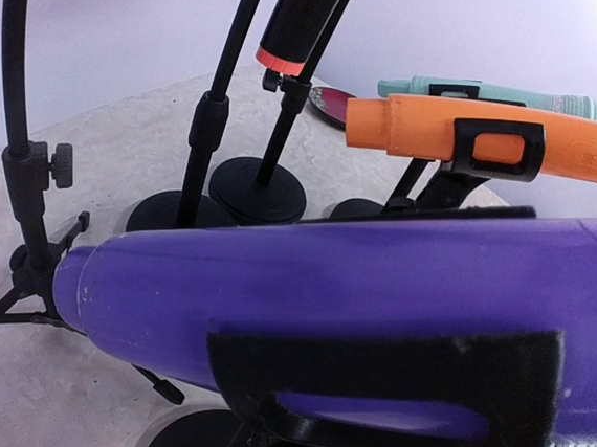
<question>With equal real widths, which would appear narrower in the image: the mint-green microphone @ (581, 106) or the orange microphone @ (484, 139)?</question>
<answer>The mint-green microphone</answer>
<question>In pixel coordinates, is x of the orange microphone @ (484, 139) minus x of the mint-green microphone @ (581, 106) positive or negative?</question>
<answer>Negative</answer>
<question>From the camera's view, does putting your hand on the right side of the orange microphone @ (484, 139) and pushing move the orange microphone @ (484, 139) toward the mint-green microphone @ (581, 106)?</question>
<answer>No</answer>
<question>In a camera frame with z pointing forward, is the z-offset from the orange microphone @ (484, 139) to the mint-green microphone @ (581, 106) negative or positive?</question>
<answer>Positive</answer>
